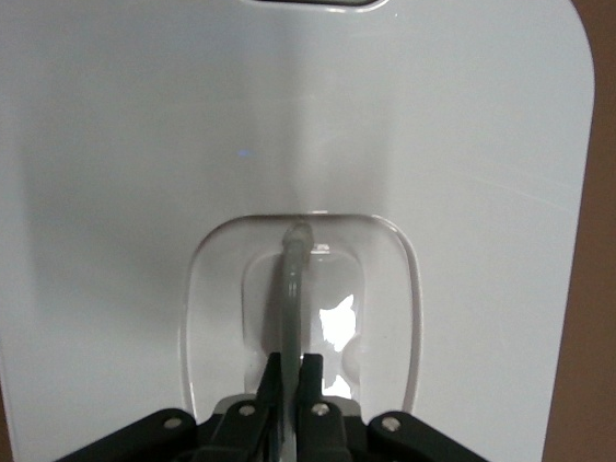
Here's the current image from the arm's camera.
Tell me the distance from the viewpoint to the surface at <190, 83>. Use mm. About 172mm
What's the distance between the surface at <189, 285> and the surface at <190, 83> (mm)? About 87mm
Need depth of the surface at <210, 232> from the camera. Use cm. About 19.0cm
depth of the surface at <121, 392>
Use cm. About 19.8cm
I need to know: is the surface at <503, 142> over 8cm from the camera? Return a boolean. True
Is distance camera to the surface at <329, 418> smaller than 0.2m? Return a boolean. True
